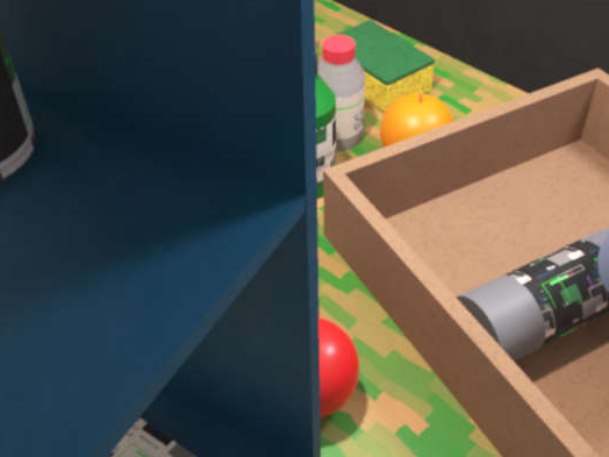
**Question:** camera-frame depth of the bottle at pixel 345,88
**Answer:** Approx. 735 millimeters.

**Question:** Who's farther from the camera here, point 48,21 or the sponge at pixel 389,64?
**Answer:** The sponge at pixel 389,64.

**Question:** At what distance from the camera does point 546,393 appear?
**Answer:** Approx. 575 millimeters.

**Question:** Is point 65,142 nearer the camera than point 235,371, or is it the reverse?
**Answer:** Point 65,142.

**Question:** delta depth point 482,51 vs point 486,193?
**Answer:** Approx. 456 millimeters.

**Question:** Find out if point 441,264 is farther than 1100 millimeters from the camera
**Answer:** No.

